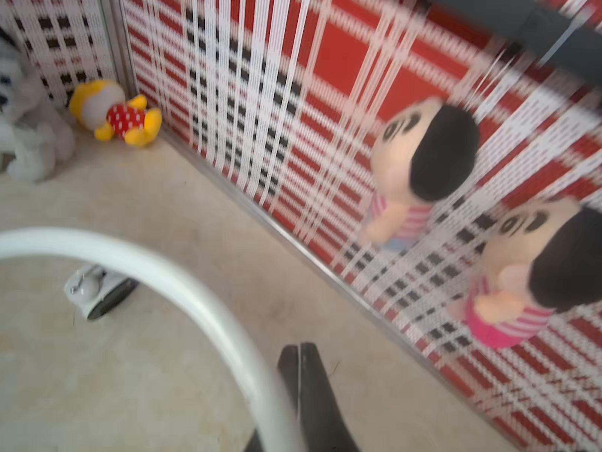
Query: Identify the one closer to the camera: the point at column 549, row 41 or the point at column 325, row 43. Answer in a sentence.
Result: The nearer to the camera, of the point at column 549, row 41 and the point at column 325, row 43, is the point at column 549, row 41.
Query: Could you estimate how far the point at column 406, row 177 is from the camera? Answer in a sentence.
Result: Looking through the camera, the point at column 406, row 177 is about 24.8 cm away.
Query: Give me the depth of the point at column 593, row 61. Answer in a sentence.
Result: From where the picture was taken, the point at column 593, row 61 is about 20.1 cm away.
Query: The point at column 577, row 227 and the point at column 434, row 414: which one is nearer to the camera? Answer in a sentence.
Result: Of the point at column 577, row 227 and the point at column 434, row 414, the lower depth value goes to the point at column 577, row 227.
